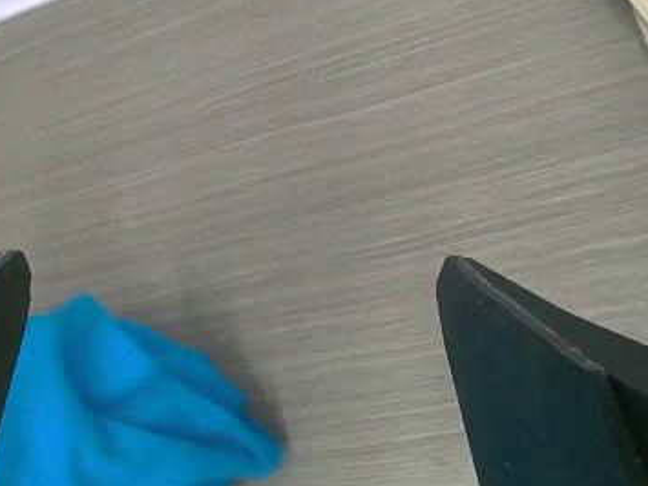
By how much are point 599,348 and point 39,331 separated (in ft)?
1.051

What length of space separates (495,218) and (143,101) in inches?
11.45

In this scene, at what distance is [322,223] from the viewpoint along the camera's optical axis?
1.581ft

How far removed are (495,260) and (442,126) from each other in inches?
3.72

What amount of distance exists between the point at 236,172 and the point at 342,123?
84 mm

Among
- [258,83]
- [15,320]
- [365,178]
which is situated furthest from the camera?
[258,83]

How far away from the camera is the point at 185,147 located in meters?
0.535

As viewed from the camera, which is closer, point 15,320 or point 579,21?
point 15,320

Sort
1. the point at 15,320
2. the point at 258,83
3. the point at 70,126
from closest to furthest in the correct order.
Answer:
the point at 15,320 → the point at 258,83 → the point at 70,126

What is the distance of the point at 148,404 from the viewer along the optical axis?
1.243 ft

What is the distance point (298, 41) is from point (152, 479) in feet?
1.061

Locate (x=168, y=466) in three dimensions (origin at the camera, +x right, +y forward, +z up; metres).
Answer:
(-0.079, 0.366, -0.113)

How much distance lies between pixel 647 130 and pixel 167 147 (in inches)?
12.85

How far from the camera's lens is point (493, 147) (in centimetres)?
45.7

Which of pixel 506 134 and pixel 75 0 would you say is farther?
pixel 75 0

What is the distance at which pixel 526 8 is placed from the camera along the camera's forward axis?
47.4cm

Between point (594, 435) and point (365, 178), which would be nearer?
point (594, 435)

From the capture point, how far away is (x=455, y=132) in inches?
18.43

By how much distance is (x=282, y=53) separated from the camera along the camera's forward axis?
52.9 cm

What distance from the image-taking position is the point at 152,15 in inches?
22.95

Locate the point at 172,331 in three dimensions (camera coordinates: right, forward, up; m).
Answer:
(-0.106, 0.497, -0.061)

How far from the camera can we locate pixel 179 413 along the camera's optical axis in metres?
0.389

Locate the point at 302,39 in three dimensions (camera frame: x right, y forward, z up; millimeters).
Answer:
(-16, 526, 152)
